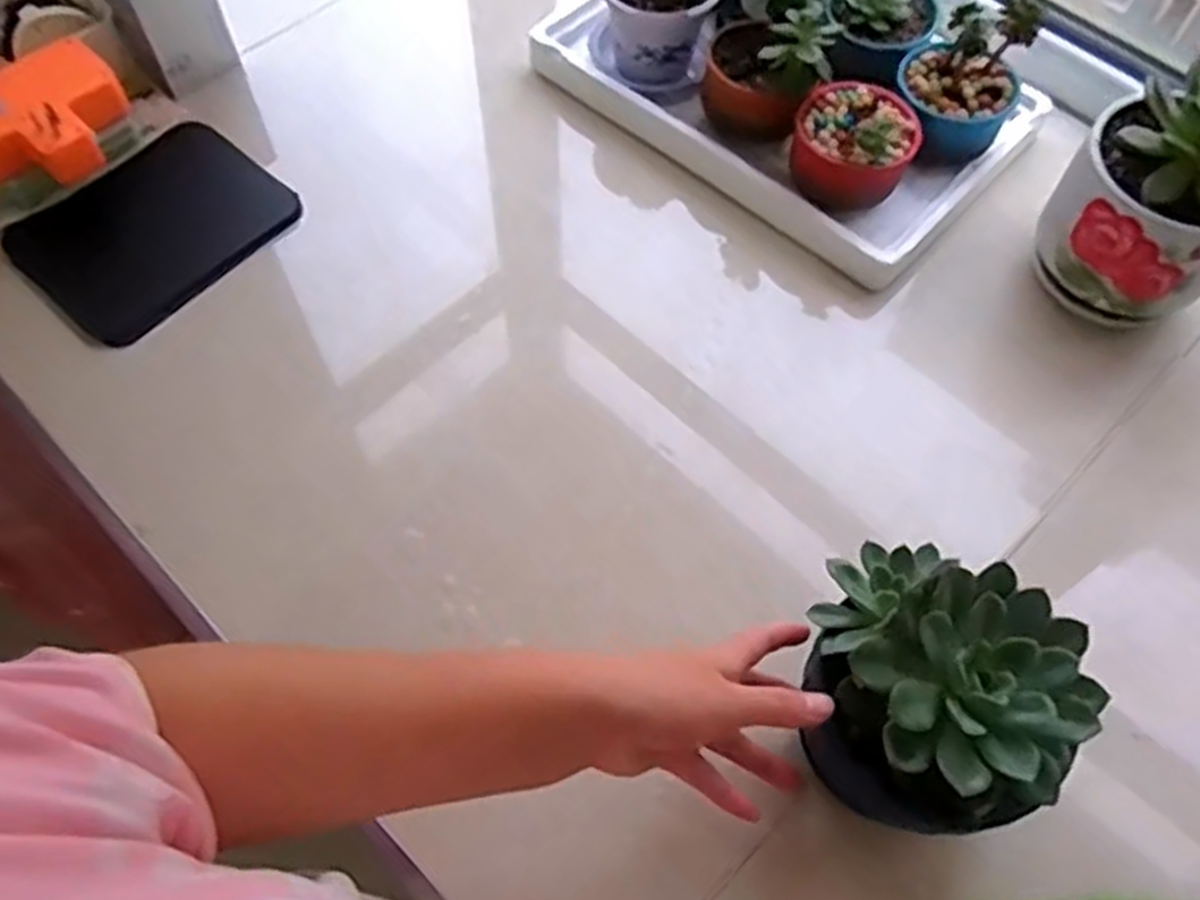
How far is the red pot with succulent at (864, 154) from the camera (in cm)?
73.8
